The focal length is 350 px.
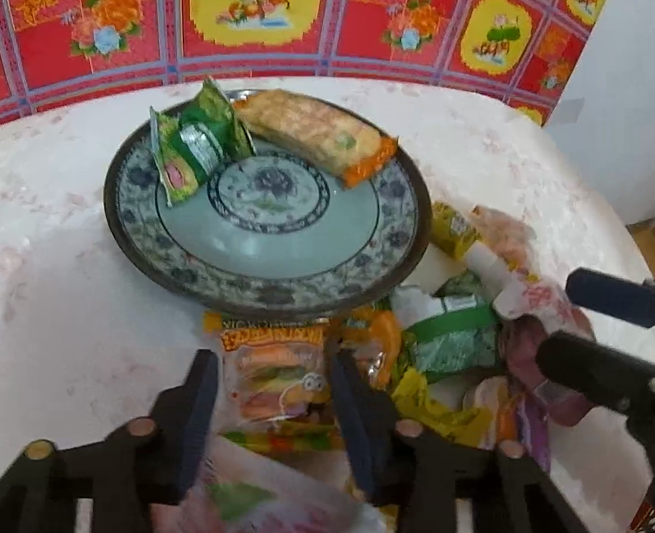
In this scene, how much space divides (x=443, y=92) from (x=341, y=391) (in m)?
0.347

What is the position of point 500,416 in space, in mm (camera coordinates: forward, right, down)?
(130, 78, 63)

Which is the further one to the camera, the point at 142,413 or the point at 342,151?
the point at 342,151

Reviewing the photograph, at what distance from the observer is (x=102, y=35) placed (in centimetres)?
19.9

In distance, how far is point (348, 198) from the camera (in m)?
0.197

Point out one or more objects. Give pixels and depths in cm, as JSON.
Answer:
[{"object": "burger-candy packet", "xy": [280, 384], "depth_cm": 11.4}, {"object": "plate", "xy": [194, 275], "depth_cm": 14.2}]

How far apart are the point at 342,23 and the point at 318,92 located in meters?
0.084

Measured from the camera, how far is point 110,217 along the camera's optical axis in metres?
0.136

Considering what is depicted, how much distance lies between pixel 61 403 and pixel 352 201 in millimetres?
178

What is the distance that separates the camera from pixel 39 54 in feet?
0.585

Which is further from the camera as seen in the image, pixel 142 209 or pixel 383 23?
pixel 383 23

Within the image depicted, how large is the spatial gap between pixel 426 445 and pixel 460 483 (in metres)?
0.013

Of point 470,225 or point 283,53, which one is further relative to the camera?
point 283,53

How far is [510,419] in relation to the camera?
0.424 ft

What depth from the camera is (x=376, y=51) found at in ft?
1.030

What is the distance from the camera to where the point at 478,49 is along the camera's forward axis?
341 mm

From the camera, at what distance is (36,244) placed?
139mm

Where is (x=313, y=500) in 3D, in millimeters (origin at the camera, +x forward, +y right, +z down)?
(88, -1, 70)
